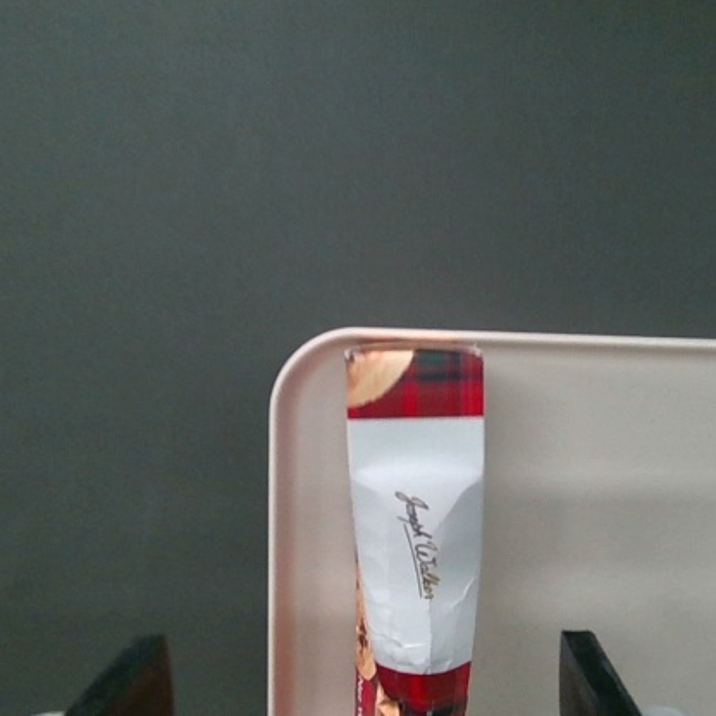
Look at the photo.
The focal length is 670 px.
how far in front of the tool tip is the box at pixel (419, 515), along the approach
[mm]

30 millimeters

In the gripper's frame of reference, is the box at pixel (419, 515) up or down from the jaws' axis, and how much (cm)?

Up by 2.1 centimeters

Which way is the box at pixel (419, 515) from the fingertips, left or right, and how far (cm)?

Right by 1.5 centimeters

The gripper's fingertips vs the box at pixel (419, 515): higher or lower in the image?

Lower

